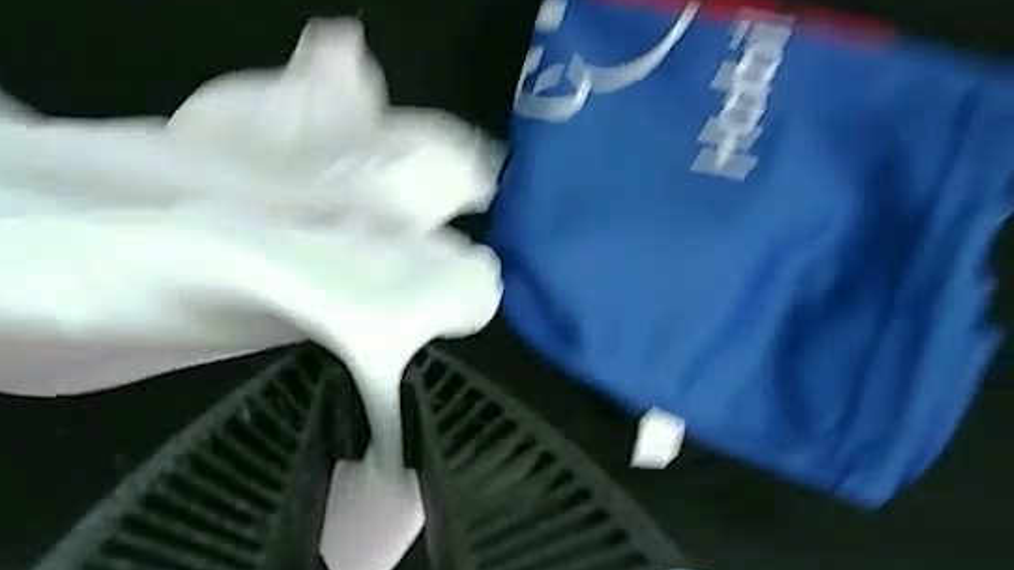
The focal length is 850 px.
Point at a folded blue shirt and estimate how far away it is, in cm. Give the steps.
Location: (753, 230)
Endpoints: (510, 162), (989, 297)
Size in pixels = sqrt((989 - 510)**2 + (297 - 162)**2) = 498 px
Real size ~ 16.6 cm
Distance = focal length * real size / size in pixels = 850 * 16.6 / 498 = 28.3 cm
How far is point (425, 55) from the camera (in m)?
0.361
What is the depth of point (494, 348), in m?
0.335
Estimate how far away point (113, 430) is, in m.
0.312
